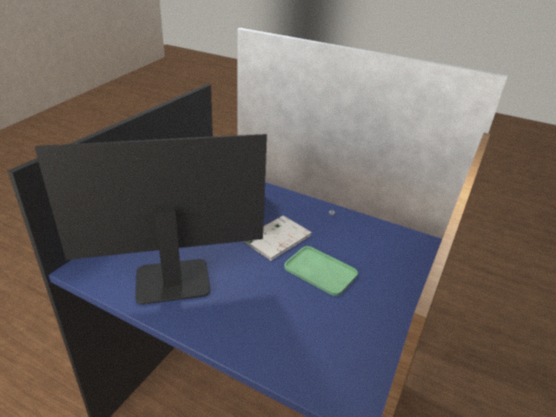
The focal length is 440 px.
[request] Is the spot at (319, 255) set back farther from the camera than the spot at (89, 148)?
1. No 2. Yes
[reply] 2.
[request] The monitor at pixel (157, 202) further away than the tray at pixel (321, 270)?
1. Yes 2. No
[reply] 2.
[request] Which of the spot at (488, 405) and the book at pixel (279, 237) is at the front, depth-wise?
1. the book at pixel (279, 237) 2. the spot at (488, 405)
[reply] 1.
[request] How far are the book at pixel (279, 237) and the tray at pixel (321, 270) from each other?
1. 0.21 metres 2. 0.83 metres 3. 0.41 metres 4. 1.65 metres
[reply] 1.
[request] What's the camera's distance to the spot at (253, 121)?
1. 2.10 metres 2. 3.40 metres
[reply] 1.
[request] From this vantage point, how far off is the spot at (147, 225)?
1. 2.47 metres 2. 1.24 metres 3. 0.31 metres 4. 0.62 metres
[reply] 2.
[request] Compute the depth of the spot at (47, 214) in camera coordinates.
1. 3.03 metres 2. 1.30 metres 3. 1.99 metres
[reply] 2.
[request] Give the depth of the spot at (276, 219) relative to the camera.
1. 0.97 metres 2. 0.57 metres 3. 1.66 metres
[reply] 3.
